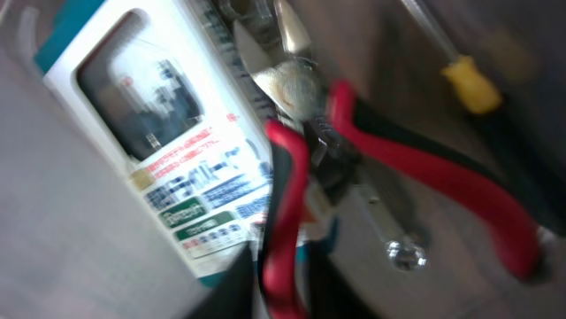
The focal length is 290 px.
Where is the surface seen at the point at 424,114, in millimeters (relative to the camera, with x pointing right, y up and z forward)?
(70, 21, 140)

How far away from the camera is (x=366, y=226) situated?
164mm

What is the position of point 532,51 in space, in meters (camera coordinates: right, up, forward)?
(0.113, 0.048, 0.127)

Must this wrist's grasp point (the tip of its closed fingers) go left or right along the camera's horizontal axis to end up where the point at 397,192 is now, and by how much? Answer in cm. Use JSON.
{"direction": "right", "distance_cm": 6.3}

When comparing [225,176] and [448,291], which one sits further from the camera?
[448,291]

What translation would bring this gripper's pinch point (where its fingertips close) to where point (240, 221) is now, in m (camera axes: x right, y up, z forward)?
(-0.017, 0.008, 0.027)

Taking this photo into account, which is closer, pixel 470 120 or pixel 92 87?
pixel 92 87

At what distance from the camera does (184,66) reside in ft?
0.335

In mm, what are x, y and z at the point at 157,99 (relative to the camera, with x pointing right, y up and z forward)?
(-48, 23, 111)

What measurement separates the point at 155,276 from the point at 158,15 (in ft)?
0.543

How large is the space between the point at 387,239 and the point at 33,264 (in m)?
0.241

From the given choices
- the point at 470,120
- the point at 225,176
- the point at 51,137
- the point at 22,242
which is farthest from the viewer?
the point at 22,242

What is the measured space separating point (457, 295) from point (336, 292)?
0.157 metres

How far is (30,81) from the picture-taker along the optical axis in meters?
0.155

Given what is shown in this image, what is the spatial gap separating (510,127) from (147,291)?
0.780ft

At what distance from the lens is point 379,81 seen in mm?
138

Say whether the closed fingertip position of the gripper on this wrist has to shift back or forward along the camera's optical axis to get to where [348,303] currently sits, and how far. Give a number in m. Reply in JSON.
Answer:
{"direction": "back", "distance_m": 0.036}

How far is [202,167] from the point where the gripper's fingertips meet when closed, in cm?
5.0

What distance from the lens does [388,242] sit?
16.3cm

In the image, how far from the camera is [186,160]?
0.389 feet

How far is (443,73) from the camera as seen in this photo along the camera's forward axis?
0.133 metres

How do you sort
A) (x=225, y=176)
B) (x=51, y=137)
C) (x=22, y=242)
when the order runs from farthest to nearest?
(x=22, y=242) > (x=51, y=137) > (x=225, y=176)

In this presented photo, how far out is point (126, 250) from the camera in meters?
0.188

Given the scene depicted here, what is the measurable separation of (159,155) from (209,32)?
55 millimetres

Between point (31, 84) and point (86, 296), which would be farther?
point (86, 296)

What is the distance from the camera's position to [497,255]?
0.162m

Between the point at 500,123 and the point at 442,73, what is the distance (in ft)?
0.122
